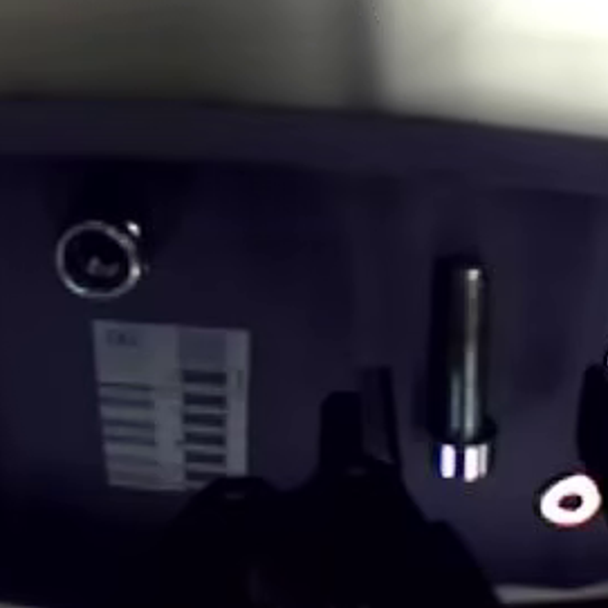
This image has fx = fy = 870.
Is the pale label over 0.02 metres wide? Answer yes or no.
Answer:
Yes.
Is the bolt to the left or right of the pale label in the image?
Answer:
Right.
